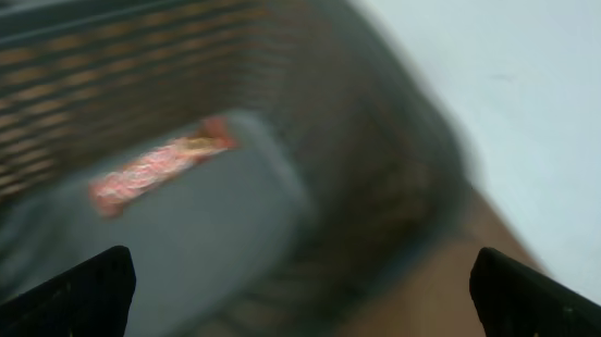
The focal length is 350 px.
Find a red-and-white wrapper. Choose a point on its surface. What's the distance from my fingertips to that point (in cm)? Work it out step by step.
Where the fingertips would meet: at (296, 266), depth: about 9.5 cm
Red-and-white wrapper: at (170, 159), depth: about 45.5 cm
Forward = object depth - fingertip depth = 45.5 - 9.5 = 36.0 cm
Right of the fingertips: about -16.6 cm
Down from the fingertips: about -1.1 cm
Straight-line distance = sqrt(forward^2 + right^2 + down^2) = sqrt(36.0^2 + (-16.6)^2 + (-1.1)^2) = 39.7 cm
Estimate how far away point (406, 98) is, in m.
0.310
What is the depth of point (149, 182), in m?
0.434
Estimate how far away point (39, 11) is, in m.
0.242
